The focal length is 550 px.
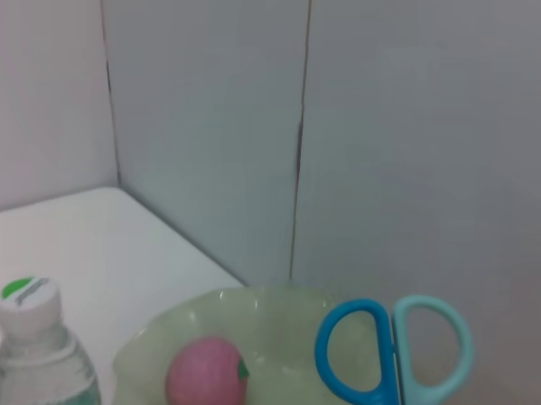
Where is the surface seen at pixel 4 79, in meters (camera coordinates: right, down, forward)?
(-0.328, -0.151, 0.682)

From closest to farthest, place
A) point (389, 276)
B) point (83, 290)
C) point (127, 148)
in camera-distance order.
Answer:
point (389, 276)
point (83, 290)
point (127, 148)

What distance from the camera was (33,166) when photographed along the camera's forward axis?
751mm

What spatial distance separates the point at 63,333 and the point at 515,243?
0.270 metres

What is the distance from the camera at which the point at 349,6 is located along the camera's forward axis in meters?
0.393

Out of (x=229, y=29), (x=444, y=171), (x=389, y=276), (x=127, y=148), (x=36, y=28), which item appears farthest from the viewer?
(x=127, y=148)

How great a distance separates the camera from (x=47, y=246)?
0.670 meters

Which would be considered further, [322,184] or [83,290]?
[83,290]

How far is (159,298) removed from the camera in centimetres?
58.4

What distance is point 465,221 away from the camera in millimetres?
363

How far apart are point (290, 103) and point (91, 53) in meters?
0.384

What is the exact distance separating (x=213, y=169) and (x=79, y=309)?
20.2cm

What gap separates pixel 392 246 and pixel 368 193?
0.045 m

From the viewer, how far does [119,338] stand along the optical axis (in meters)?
0.526

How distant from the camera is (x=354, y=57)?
400 millimetres

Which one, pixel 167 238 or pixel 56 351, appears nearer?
pixel 56 351

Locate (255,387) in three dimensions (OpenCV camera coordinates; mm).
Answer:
(-13, 159, 470)

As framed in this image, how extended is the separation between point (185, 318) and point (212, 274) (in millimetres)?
148

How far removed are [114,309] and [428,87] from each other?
383 mm

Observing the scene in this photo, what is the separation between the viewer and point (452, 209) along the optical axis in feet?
1.208

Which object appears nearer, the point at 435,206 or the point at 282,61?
the point at 435,206

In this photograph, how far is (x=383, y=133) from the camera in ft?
1.306

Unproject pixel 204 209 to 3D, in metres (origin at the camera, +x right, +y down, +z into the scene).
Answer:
(-0.078, 0.009, 0.647)
